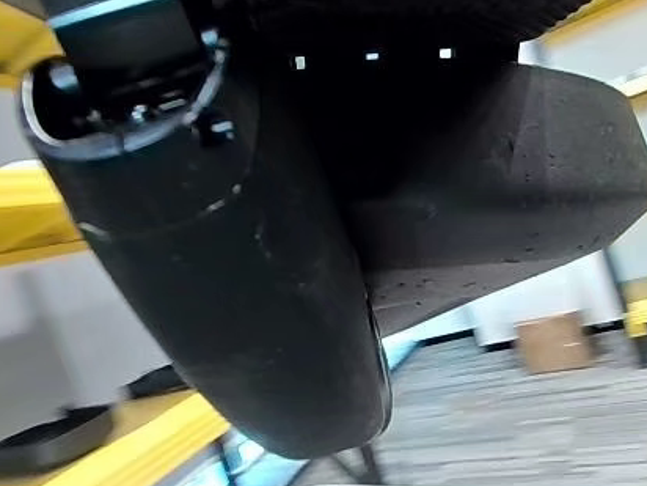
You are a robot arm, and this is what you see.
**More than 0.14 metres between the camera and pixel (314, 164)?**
Nope.

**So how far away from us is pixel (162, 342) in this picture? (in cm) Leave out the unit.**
6.9

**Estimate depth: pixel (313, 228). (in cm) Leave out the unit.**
6.1

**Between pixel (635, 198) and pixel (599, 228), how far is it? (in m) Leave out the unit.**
0.010

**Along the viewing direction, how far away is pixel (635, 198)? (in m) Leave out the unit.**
0.081

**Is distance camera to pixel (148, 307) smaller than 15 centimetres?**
Yep.

